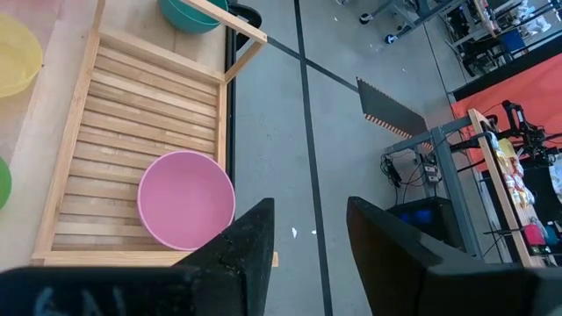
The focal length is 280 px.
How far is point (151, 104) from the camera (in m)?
0.506
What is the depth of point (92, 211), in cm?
39.6
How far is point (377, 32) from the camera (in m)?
3.756
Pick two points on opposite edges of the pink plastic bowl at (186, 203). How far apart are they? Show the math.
Actual span ≈ 13.9 cm
Opposite edges: (147, 228), (221, 169)
Span in pixels = √((221 - 147)² + (228 - 169)²) = 95 px
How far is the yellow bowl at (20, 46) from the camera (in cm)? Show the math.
Actual span ≈ 9.0 cm
Opposite edges: (21, 24), (21, 90)
Span in pixels = 90 - 24 = 66 px
Depth = focal length × actual span / span in pixels = 280 × 9.0 / 66 = 38.2 cm
